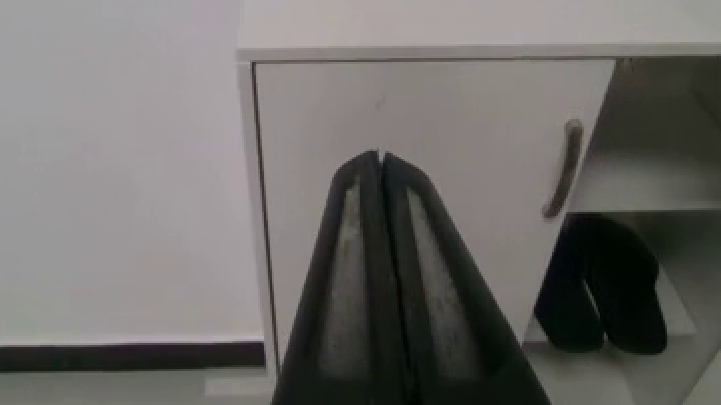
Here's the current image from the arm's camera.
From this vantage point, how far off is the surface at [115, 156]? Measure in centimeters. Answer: 80.3 centimeters
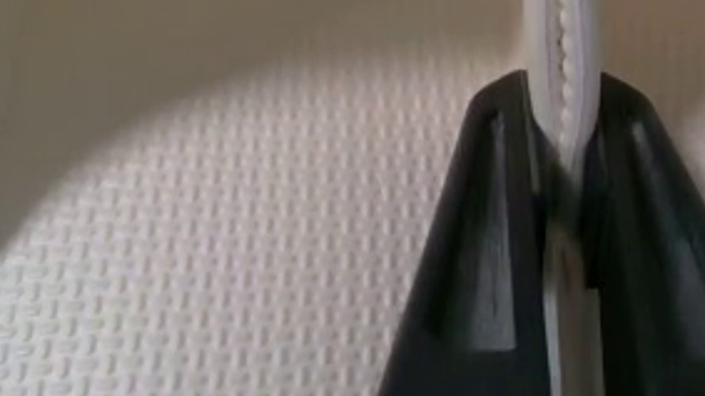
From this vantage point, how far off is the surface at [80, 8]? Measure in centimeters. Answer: 21.4 centimeters
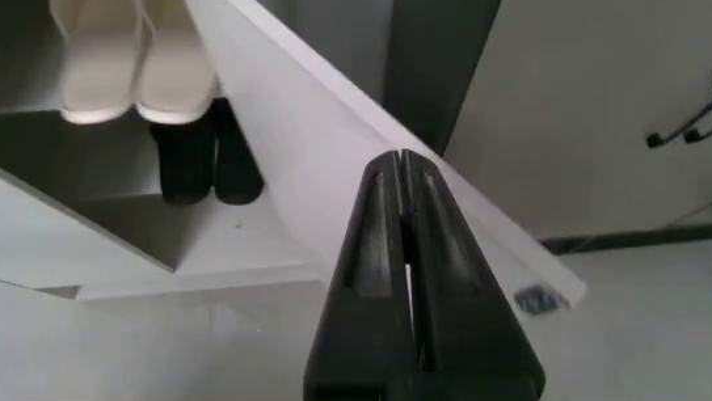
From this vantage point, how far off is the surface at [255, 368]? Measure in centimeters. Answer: 90.9 centimeters
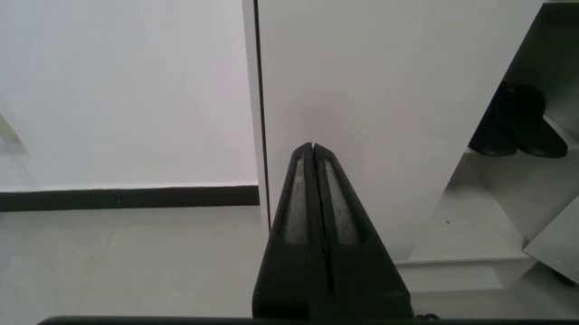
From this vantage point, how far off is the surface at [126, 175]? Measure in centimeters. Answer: 71.6 centimeters
